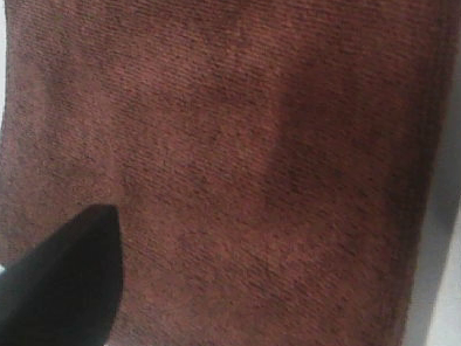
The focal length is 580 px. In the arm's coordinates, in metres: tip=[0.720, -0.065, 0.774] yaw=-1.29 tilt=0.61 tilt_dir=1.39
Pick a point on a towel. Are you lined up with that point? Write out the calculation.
Towel: at (231, 99)
Spot straight below the gripper: (343, 210)
Gap right in the picture: about -0.036 m
Gap up in the picture: about 0.024 m
Picture right, in the arm's axes = (cos(yaw), sin(yaw)) = (cos(-1.29), sin(-1.29)) = (0.277, -0.961)
Picture up, in the arm's axes = (-sin(yaw), cos(yaw)) = (0.961, 0.277)
Move = gap right * picture right + gap up * picture up = -0.036 * (0.277, -0.961) + 0.024 * (0.961, 0.277) = (0.013, 0.041) m
Target = tip + move = (0.720, -0.065) + (0.013, 0.041) = (0.733, -0.024) m
Distance to move = sqrt(0.013^2 + 0.041^2) = 0.043 m
Lined up (within 0.02 m)? 0.043 >= 0.02, so no
